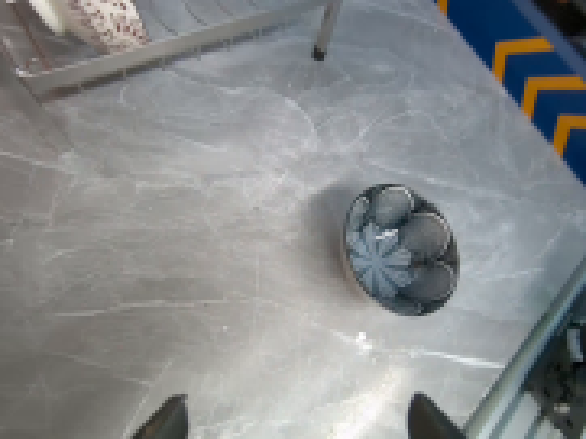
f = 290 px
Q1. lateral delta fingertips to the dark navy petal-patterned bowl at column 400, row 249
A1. 0.107 m right.

